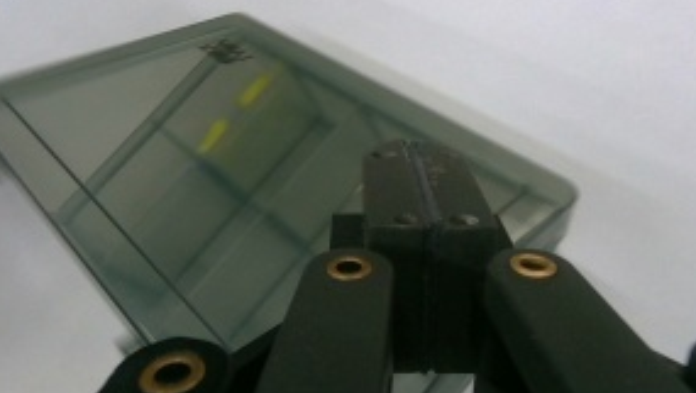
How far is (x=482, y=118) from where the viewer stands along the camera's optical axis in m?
0.26

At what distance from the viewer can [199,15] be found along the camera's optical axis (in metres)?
0.37

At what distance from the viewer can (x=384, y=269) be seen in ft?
0.25

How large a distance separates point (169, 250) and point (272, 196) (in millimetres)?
57

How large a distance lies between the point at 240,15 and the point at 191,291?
0.626 feet

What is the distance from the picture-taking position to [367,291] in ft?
0.24

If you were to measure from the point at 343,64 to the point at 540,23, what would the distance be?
0.355ft

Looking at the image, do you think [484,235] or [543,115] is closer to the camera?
[484,235]

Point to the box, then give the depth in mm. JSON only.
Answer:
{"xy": [221, 172], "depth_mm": 286}

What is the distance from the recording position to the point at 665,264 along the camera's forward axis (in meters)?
0.20

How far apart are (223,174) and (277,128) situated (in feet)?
0.13

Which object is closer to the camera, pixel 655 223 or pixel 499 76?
pixel 655 223

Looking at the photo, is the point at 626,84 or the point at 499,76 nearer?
the point at 626,84

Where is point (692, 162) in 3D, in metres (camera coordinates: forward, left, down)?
(0.211, -0.141, -0.014)

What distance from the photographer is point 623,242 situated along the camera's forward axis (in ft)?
0.68

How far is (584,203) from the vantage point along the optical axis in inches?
8.63

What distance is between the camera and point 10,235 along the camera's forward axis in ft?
1.09

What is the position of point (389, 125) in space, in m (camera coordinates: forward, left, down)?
(0.270, -0.021, -0.036)
